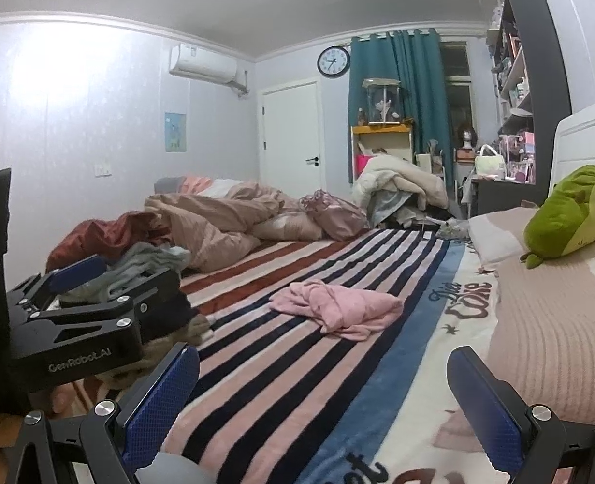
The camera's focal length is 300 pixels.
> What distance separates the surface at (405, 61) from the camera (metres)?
2.600
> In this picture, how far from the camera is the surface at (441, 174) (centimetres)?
263.1
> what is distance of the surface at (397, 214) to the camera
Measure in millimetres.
2004
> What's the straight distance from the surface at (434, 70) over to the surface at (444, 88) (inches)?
8.8
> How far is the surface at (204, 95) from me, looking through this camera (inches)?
117.8
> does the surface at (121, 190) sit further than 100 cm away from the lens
Yes
